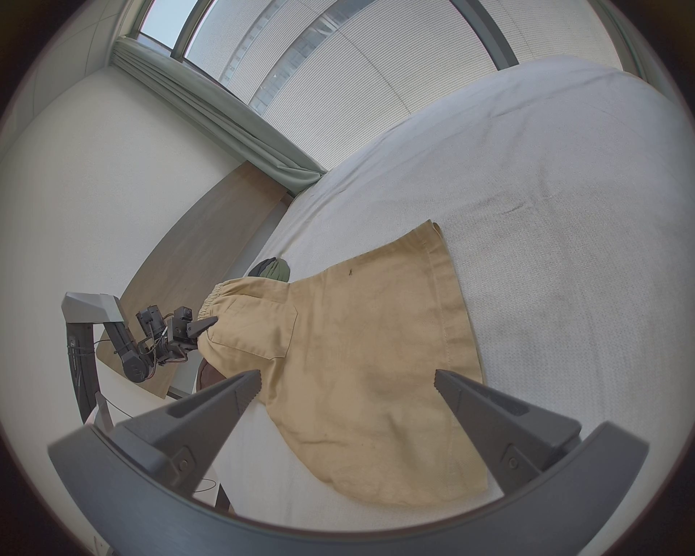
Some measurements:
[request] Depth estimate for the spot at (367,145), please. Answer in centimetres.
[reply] 84.5 centimetres
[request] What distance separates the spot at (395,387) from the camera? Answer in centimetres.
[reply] 14.4 centimetres
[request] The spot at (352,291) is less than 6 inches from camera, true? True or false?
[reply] false
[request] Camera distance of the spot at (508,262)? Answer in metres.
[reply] 0.130 metres
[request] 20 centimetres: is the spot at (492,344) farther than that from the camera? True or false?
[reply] false
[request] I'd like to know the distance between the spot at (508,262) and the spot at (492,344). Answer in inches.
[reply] 2.8 inches
